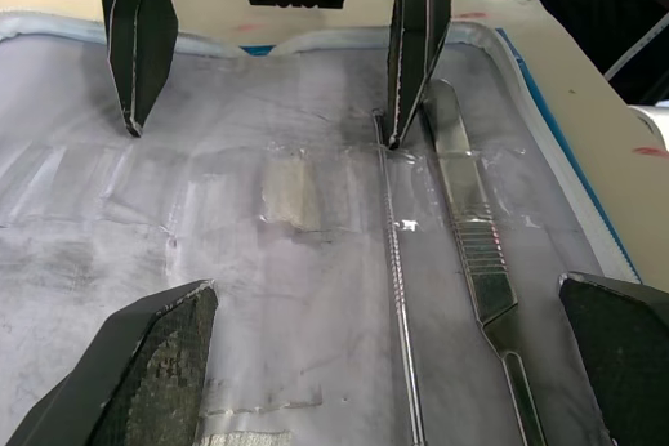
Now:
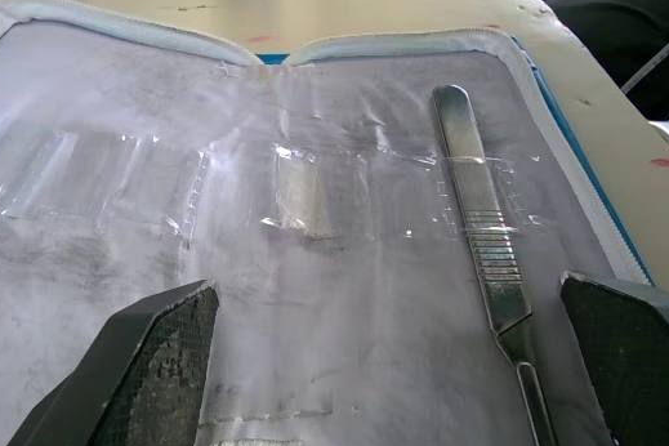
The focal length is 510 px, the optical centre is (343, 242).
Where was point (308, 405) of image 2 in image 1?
[298, 397]
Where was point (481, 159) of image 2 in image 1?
[467, 152]
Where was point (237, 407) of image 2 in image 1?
[228, 400]
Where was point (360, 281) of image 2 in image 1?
[348, 275]
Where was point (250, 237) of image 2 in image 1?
[237, 232]
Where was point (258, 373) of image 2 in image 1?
[248, 368]
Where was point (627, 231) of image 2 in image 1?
[611, 218]
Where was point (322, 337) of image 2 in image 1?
[311, 331]
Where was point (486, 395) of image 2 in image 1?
[473, 383]
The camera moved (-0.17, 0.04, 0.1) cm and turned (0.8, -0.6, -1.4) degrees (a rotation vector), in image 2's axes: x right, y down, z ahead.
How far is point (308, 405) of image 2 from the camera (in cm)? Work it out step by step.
In image 1: (298, 397)
Lens distortion: small
With the camera's turn undone = (298, 397) rotated by (-0.8, 0.6, 1.4) degrees = (299, 404)
Shift in x = 299 − 308 = -9 px, too small to triangulate
Depth by eye ≈ 8.6 cm
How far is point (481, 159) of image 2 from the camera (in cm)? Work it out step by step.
In image 1: (467, 152)
Lens distortion: small
With the camera's turn undone = (467, 152) rotated by (-0.8, 0.6, 1.4) degrees = (474, 162)
Shift in x = 474 − 481 = -7 px, too small to triangulate
Depth by eye ≈ 12.9 cm
